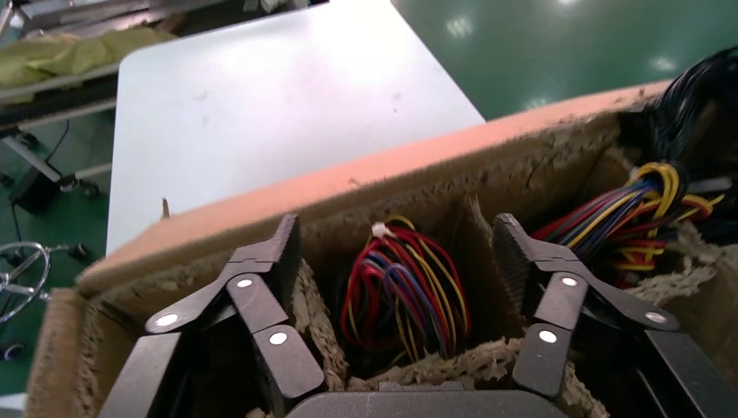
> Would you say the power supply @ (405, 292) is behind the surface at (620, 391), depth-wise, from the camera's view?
yes
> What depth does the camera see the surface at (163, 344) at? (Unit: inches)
3.3in
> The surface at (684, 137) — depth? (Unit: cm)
17.7cm
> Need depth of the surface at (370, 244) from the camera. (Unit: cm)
18.3cm
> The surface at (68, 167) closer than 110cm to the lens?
no
